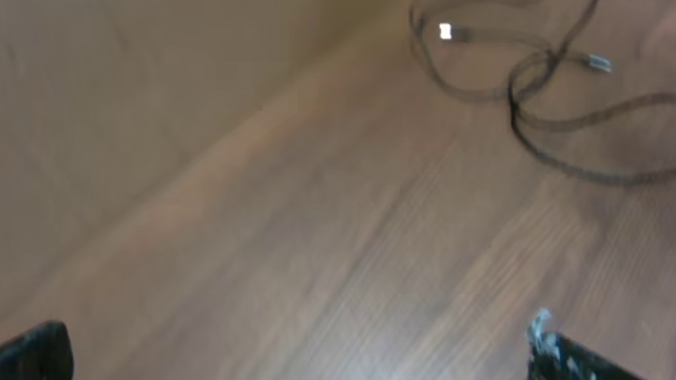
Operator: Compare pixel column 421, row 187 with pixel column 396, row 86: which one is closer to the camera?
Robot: Pixel column 421, row 187, it seems.
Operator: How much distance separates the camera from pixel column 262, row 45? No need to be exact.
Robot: 62 cm or so.
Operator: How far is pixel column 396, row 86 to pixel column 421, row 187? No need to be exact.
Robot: About 18 cm.
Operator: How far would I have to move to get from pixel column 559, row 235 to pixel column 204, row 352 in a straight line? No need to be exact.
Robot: About 37 cm.
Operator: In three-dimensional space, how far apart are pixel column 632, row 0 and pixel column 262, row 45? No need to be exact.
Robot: My estimate is 55 cm.
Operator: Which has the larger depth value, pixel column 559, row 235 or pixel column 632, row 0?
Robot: Pixel column 632, row 0 sits farther back.
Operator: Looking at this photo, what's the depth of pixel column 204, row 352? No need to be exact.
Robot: Roughly 45 cm from the viewpoint.
